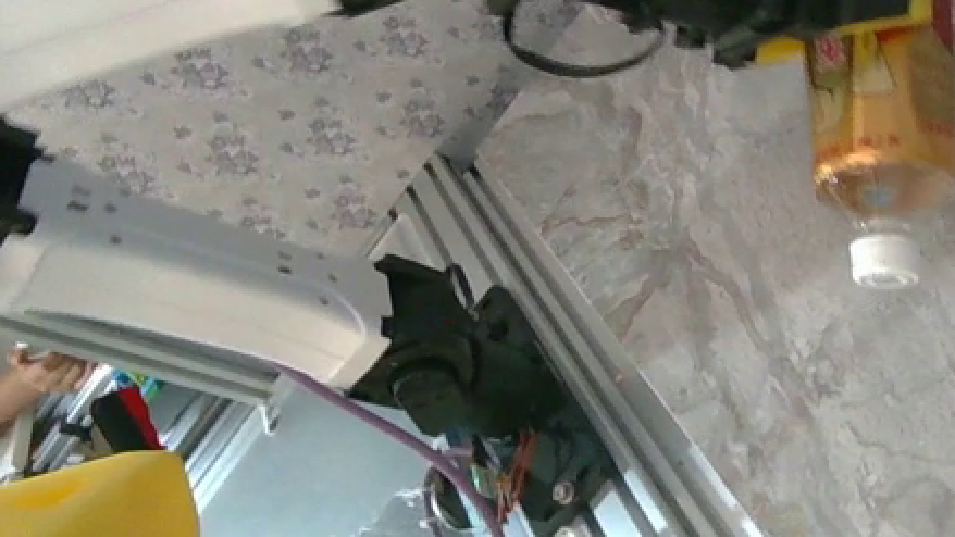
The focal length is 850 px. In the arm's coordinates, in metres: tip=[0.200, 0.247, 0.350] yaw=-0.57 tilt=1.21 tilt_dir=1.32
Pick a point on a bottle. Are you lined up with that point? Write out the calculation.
Bottle: at (882, 88)
Where the gripper would land if lowered vertically: below the picture
Error right in the picture ≈ -0.027 m
Error up in the picture ≈ 0.235 m
Picture right, in the arm's axes = (cos(yaw), sin(yaw)) = (cos(-0.57), sin(-0.57)) = (0.842, -0.540)
Picture up, in the arm's axes = (-sin(yaw), cos(yaw)) = (0.540, 0.842)
Move = error right * picture right + error up * picture up = -0.027 * (0.842, -0.540) + 0.235 * (0.540, 0.842) = (0.104, 0.212) m
New position = tip + move = (0.200, 0.247) + (0.104, 0.212) = (0.304, 0.459) m
Distance to move = sqrt(0.104^2 + 0.212^2) = 0.236 m
Lined up (within 0.02 m)? 0.236 >= 0.02, so no
